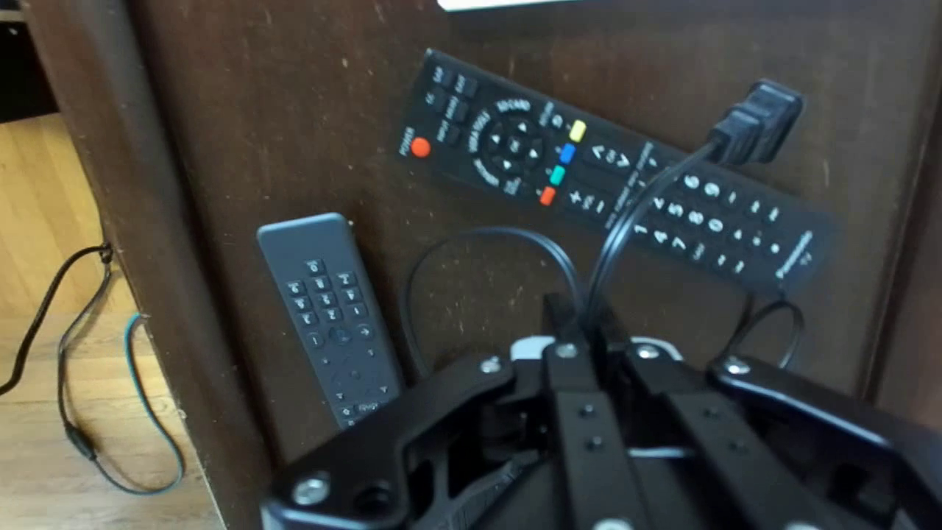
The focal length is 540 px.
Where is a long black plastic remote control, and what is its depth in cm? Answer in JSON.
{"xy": [309, 245], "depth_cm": 26.4}
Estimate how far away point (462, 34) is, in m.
0.249
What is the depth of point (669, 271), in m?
0.294
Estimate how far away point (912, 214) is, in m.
0.275
